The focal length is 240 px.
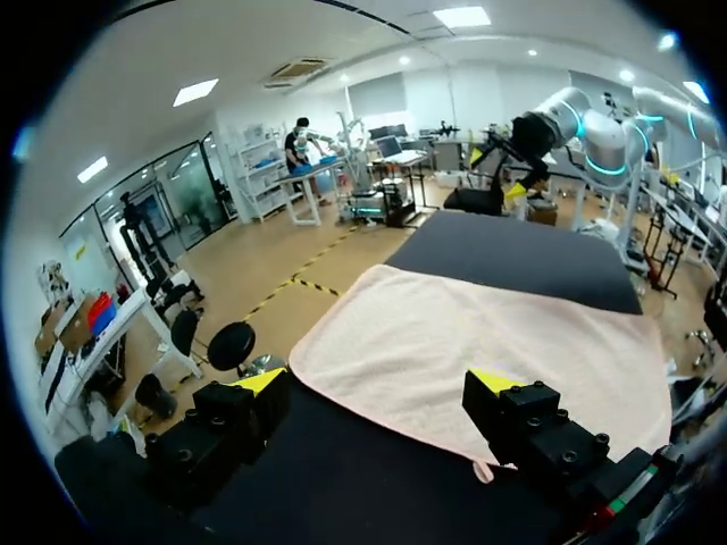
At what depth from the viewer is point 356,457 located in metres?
0.254

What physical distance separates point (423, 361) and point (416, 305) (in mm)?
128

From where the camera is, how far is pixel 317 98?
11.440ft

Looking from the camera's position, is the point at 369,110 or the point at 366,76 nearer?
the point at 366,76

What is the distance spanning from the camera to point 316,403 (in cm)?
32.8

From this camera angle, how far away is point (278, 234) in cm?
296.9

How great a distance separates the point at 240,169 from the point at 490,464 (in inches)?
162.12

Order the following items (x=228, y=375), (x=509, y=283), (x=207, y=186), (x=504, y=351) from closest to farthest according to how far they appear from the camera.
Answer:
(x=504, y=351) < (x=509, y=283) < (x=228, y=375) < (x=207, y=186)

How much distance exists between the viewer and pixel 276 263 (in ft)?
7.625

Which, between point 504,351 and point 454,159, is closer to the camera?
point 504,351

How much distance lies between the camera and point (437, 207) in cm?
265.7

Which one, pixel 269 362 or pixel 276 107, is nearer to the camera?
pixel 269 362

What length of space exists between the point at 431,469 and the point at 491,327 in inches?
9.96

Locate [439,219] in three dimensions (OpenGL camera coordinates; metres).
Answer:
(0.216, 0.202, -0.754)

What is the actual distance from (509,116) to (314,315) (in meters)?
3.863

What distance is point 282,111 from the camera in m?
3.162

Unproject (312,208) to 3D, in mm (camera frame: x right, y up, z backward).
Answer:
(-739, 894, -2802)

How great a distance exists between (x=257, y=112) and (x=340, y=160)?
187.6 centimetres

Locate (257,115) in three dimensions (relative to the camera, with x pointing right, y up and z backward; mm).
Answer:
(-1876, 2689, -2877)

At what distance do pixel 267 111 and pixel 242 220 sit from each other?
1.984m

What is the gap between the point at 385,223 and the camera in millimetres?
2478

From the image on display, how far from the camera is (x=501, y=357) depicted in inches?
12.92

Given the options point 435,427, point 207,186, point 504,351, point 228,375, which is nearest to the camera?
point 435,427
